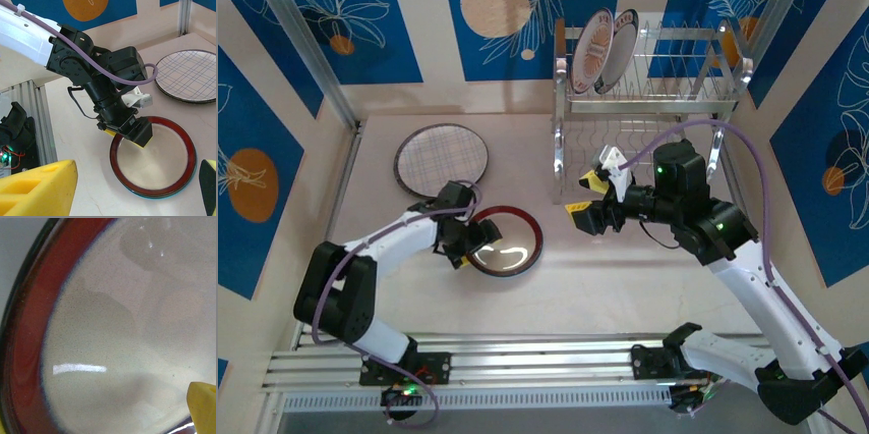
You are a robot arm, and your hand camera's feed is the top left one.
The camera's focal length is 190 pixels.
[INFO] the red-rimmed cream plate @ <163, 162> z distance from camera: 18.0 inches.
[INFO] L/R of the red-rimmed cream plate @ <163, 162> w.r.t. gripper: Right.
